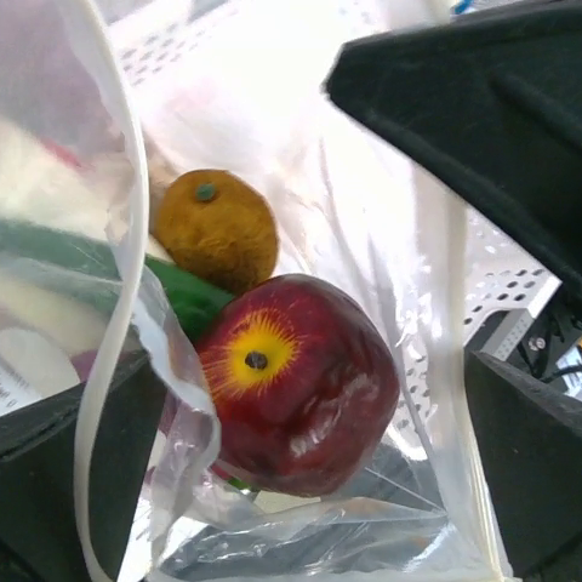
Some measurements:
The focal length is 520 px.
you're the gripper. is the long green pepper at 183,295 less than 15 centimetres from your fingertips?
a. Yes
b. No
a.
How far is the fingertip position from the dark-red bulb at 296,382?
1.6 centimetres
